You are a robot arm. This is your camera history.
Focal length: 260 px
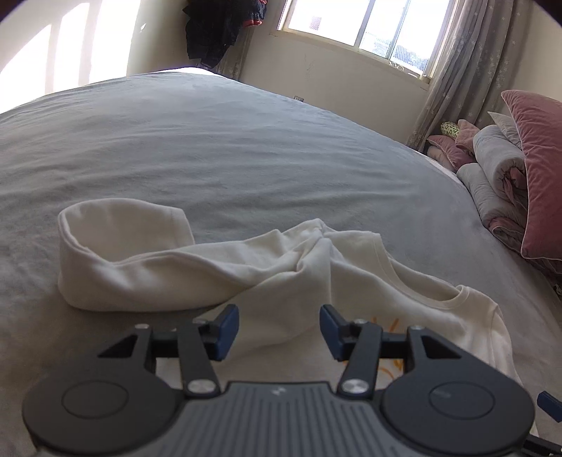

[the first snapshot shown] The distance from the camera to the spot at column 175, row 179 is 309mm.
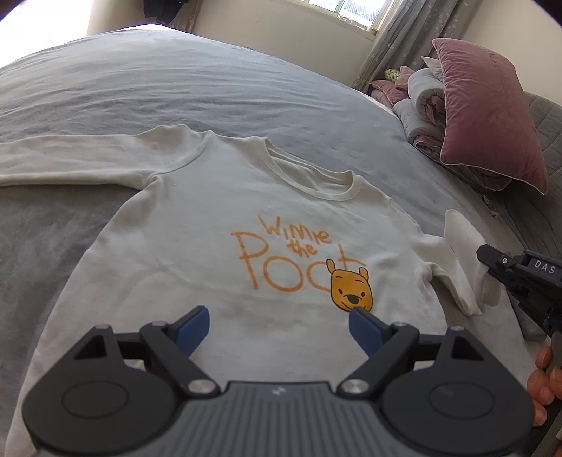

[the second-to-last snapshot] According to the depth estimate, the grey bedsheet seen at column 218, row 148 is 417mm from the camera.
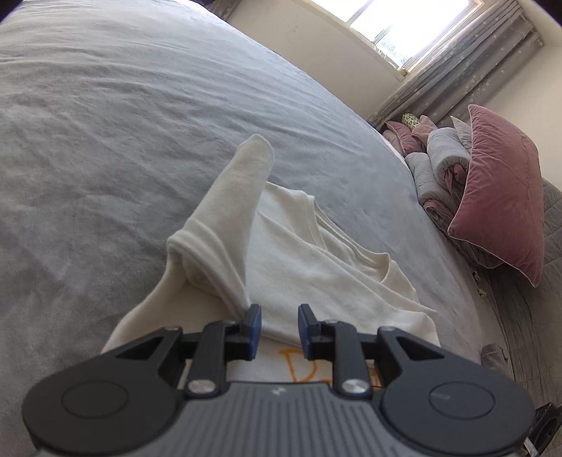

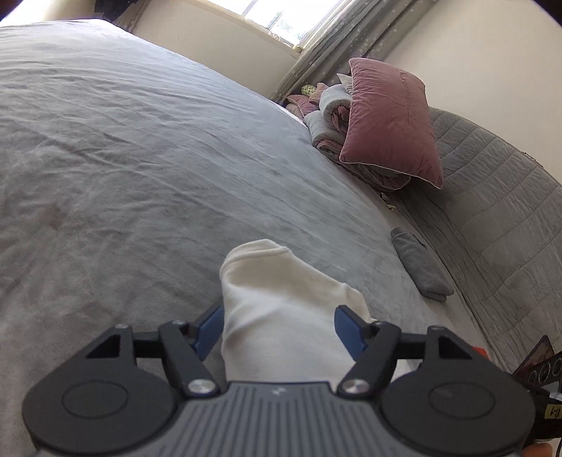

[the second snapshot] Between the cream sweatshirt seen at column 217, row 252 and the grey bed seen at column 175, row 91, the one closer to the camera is the cream sweatshirt.
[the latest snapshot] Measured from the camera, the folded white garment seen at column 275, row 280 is 195mm away.
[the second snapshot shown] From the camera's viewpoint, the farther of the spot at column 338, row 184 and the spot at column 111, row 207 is the spot at column 338, row 184.
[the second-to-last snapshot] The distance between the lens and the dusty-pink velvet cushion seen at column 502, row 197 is 573mm.
